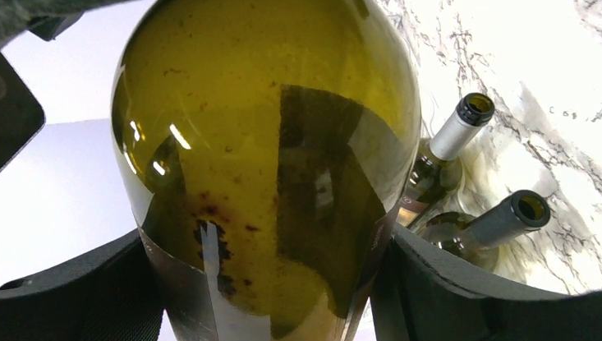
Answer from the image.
Q: From where this photo was taken, how far away is the point at [185, 209]?
A: 0.069 meters
Q: From where this photo was taken, how far away is the point at [52, 255]?
A: 0.640 meters
Q: From where this photo was taken, how far away is the point at [388, 13]?
A: 0.535 meters
Q: From where this photo was taken, how far away is the point at [199, 155]?
A: 0.064 meters
Q: From where this photo was taken, how far away is the point at [261, 281]?
A: 0.077 meters
Q: From where this photo was taken, how far away is the point at [92, 296]?
A: 0.077 meters
Q: What's the range from the camera to the point at [490, 237]?
A: 0.292 meters
